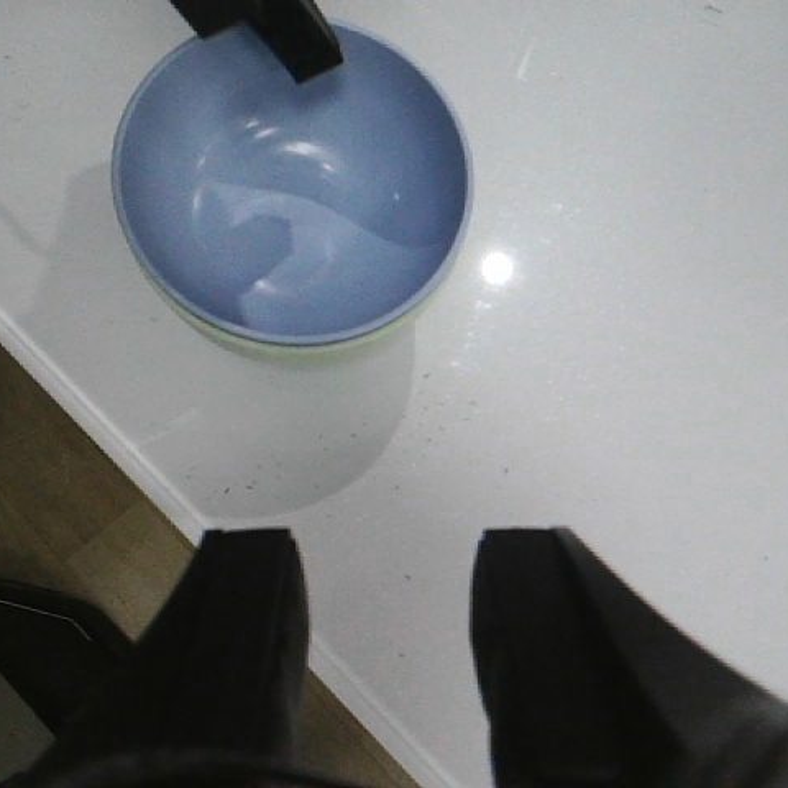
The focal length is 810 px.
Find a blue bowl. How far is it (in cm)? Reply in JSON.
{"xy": [294, 212], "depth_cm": 36.0}
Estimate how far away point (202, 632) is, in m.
0.091
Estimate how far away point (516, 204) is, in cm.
39.6
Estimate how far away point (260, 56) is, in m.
0.327
